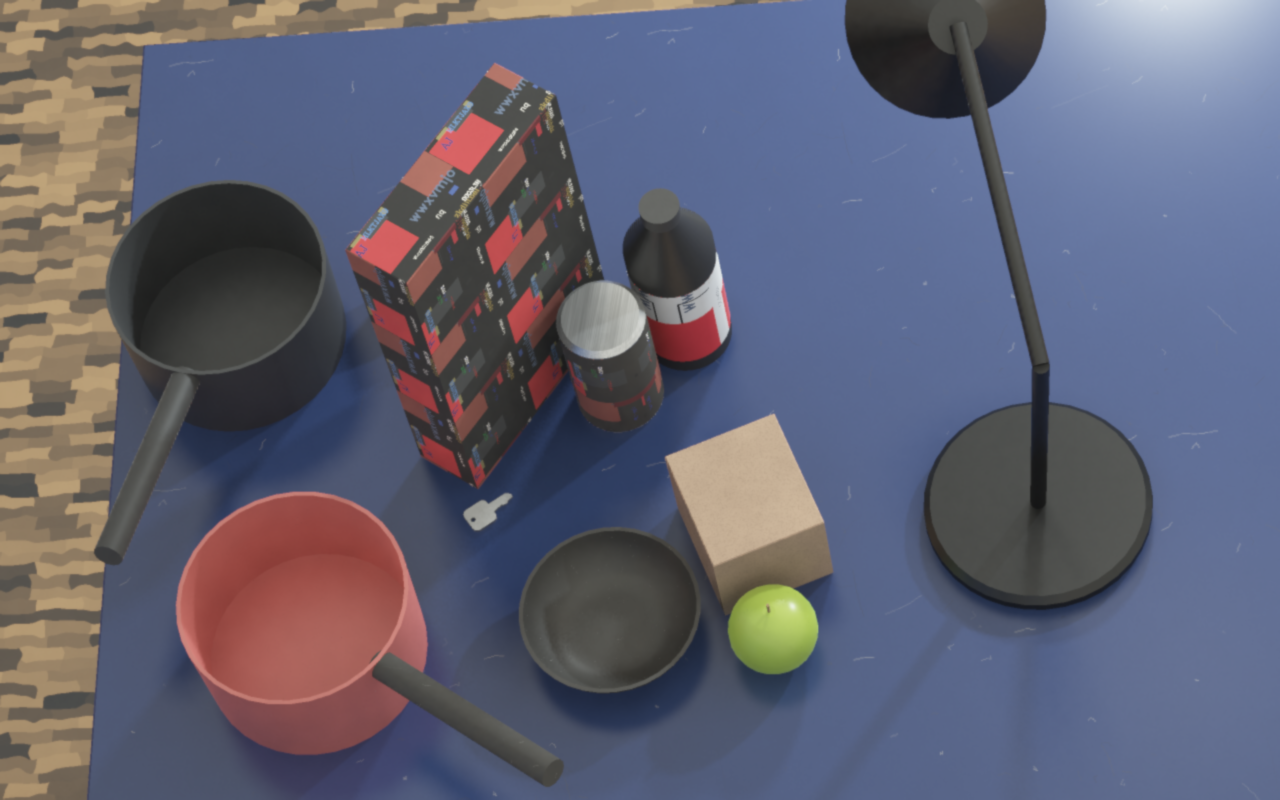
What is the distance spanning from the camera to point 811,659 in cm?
294.4

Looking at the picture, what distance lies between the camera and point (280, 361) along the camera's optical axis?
3030 millimetres

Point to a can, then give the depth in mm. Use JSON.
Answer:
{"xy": [610, 356], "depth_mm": 2950}

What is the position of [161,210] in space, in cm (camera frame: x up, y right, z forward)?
(14.5, -36.6, 309.8)

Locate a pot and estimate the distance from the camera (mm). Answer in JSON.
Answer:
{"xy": [320, 632], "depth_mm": 3000}

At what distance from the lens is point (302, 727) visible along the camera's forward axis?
2912mm

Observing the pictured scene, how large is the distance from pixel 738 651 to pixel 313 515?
332 millimetres

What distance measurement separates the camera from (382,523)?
293.4 cm

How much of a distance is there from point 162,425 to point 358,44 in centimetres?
42.6

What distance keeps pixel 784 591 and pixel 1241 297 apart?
42.9cm

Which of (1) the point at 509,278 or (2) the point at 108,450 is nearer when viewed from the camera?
(1) the point at 509,278

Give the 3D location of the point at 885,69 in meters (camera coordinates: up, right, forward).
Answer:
(0.226, 0.168, 2.774)

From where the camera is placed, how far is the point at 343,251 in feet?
10.38

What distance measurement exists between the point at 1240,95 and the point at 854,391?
388 millimetres

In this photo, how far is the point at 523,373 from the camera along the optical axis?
3016 mm

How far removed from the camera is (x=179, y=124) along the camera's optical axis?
3240 millimetres

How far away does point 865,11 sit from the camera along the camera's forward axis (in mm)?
2772

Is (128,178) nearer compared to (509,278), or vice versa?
(509,278)
